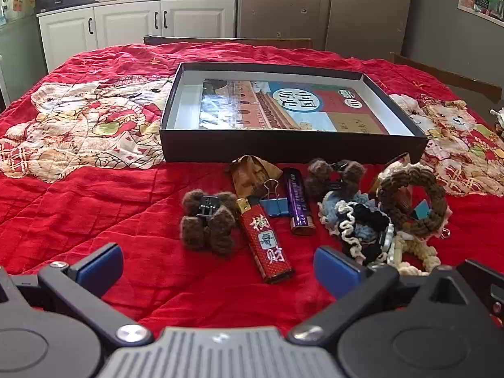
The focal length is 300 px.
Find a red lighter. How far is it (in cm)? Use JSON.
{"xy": [273, 266], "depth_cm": 21.3}
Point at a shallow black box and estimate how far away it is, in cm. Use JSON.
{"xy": [275, 145], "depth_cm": 31.2}
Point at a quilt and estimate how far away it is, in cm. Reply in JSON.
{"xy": [70, 173], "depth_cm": 30.7}
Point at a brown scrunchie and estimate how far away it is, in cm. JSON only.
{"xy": [412, 174], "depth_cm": 21.6}
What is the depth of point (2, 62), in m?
1.58
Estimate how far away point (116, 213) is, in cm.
26.6
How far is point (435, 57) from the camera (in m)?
1.16
